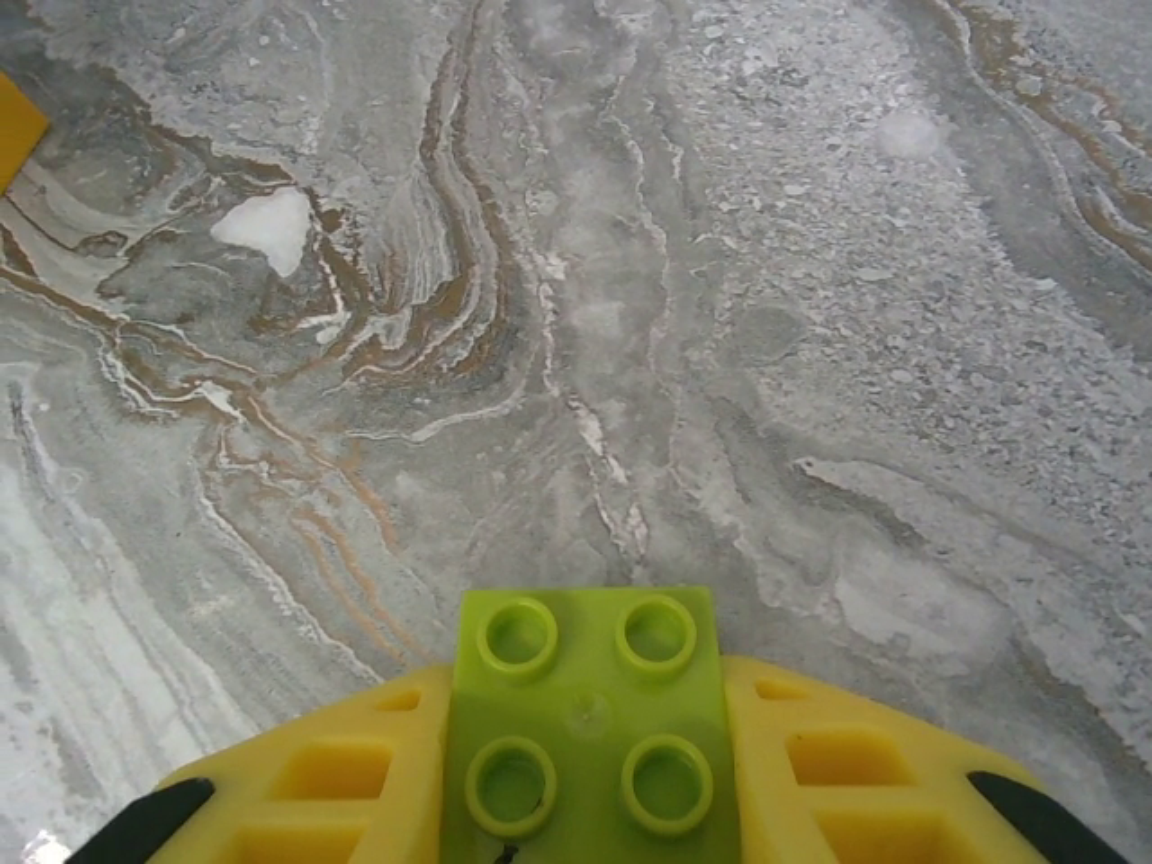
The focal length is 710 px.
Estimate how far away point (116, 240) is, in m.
0.139
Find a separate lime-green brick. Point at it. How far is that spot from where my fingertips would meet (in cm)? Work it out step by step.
Where the fingertips would meet: pixel (586, 698), depth ≈ 9.3 cm
Separate lime-green brick: pixel (589, 751), depth ≈ 7.5 cm
Ahead = object depth − fingertip depth = 7.5 − 9.3 = -1.8 cm
Right of the fingertips ≈ 0.0 cm
Down from the fingertips ≈ -0.1 cm
Total distance = √(ahead² + right² + down²) = √((-1.8)² + 0.0² + (-0.1)²) = 1.8 cm
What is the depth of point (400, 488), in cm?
11.5
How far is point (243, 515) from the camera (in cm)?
11.5
